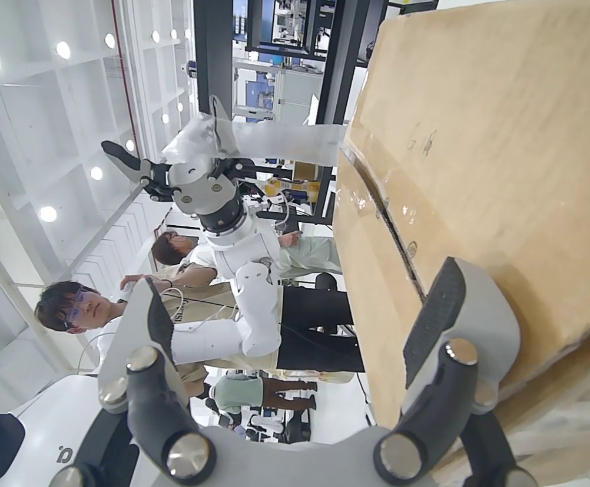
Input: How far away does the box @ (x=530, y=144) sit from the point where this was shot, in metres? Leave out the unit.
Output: 0.089
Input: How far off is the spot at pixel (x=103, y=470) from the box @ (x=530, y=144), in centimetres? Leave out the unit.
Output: 15.2
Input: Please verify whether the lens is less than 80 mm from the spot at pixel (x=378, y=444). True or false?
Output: True.
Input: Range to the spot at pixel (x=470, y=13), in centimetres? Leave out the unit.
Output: 13.2
